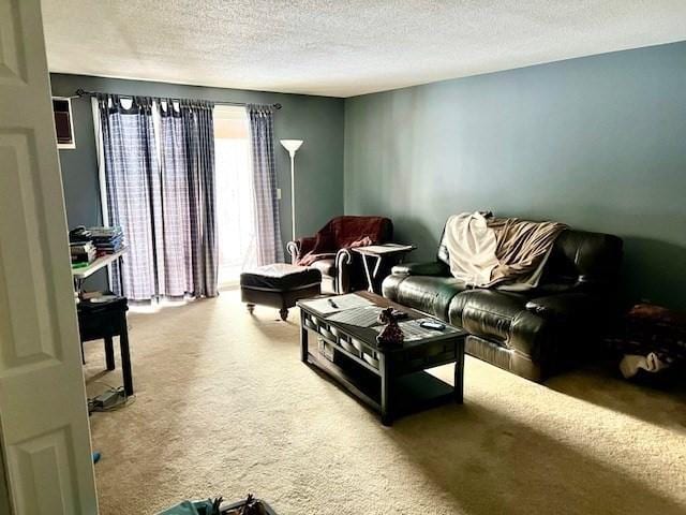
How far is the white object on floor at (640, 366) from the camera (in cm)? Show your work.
Opposite edges: (619, 372), (666, 364)
Actual size ≈ 32.1 cm
Size in the image = √((666 − 619)² + (372 − 364)²) = 48 px
Focal length ≈ 480 px
Depth = focal length × actual size ÷ size in the image = 480 × 32.1 ÷ 48 = 321.0 cm
